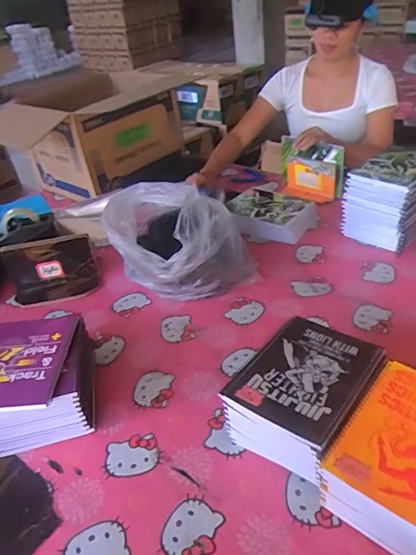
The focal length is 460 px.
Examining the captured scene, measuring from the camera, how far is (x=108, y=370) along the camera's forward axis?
2.853 ft

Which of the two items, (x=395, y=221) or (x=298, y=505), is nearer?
(x=298, y=505)

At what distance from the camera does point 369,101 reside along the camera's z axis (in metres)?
1.45

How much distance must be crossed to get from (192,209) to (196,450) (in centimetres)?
48.3

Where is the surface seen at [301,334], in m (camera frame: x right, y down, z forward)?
(0.144, 0.088, 0.697)

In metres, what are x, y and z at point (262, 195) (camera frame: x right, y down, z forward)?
(0.152, -0.228, 1.270)

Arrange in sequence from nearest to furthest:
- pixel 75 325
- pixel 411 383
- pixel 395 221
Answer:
pixel 411 383 < pixel 75 325 < pixel 395 221

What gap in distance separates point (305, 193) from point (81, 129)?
0.71 meters

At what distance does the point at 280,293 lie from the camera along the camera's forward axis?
98.8cm

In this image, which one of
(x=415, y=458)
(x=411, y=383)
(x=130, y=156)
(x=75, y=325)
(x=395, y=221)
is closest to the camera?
(x=415, y=458)

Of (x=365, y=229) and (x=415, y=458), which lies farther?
(x=365, y=229)

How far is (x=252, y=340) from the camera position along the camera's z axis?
2.876ft

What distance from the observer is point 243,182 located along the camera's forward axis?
1.52m

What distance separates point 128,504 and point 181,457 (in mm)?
98

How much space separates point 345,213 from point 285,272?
22.4 centimetres

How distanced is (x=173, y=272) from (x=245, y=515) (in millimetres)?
442

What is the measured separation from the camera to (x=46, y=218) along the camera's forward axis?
1273mm

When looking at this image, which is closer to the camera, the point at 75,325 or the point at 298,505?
the point at 298,505

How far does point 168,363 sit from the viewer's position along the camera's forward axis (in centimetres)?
85.0

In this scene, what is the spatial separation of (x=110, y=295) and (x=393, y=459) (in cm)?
72.1

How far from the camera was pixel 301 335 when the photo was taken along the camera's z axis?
0.70 m

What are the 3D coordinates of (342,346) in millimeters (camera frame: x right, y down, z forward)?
(201, 103, 678)

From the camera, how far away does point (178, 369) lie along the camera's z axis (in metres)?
0.84
